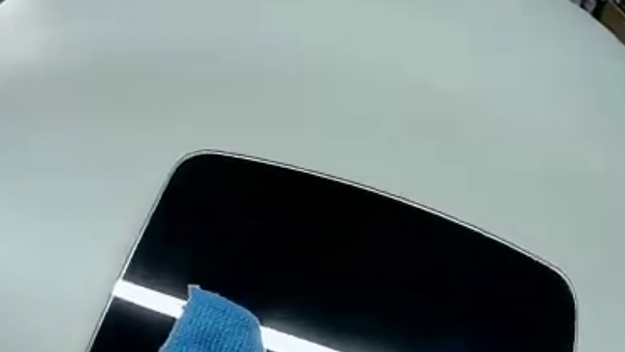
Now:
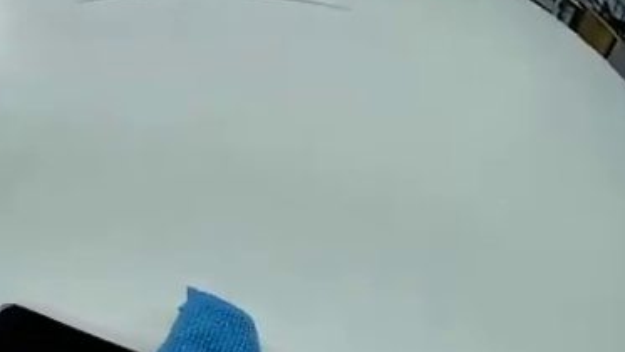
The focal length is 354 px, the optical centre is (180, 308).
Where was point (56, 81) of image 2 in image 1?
[189, 17]
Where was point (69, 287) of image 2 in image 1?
[263, 138]
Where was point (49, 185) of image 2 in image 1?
[217, 77]
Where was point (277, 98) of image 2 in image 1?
[383, 41]
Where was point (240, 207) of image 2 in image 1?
[383, 99]
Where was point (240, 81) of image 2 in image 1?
[352, 28]
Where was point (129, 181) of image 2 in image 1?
[293, 78]
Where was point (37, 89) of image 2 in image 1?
[171, 22]
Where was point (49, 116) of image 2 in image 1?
[195, 38]
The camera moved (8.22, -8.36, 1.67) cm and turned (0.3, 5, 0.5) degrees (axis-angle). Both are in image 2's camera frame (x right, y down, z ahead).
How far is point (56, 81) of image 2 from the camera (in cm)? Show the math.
Same point in image 1: (189, 17)
Lens distortion: too large to triangulate
Depth by eye ≈ 22.4 cm
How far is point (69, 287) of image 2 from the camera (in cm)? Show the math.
Same point in image 1: (263, 138)
Lens distortion: too large to triangulate
Depth by eye ≈ 16.3 cm
